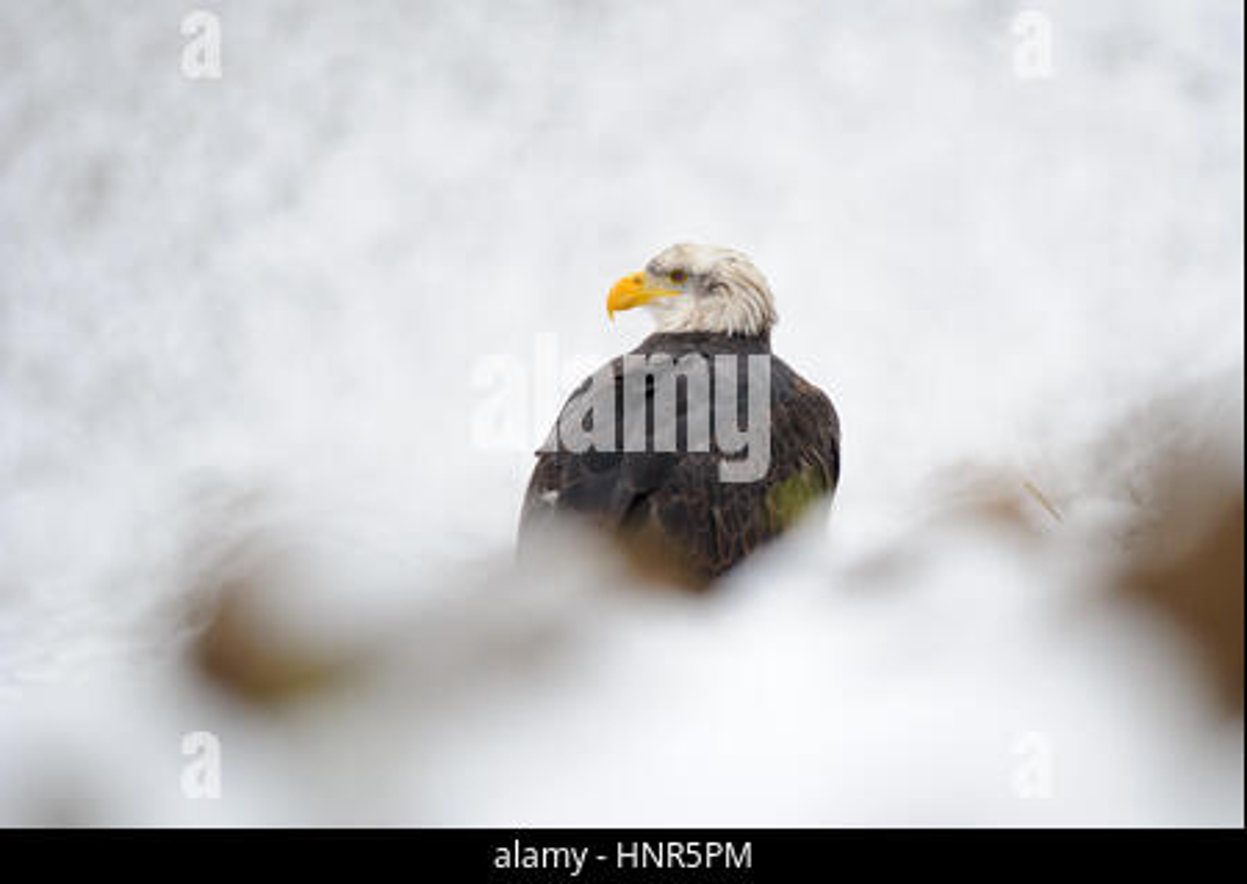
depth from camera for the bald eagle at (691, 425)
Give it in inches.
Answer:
~55.1 inches.
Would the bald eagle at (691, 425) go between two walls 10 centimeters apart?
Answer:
No.
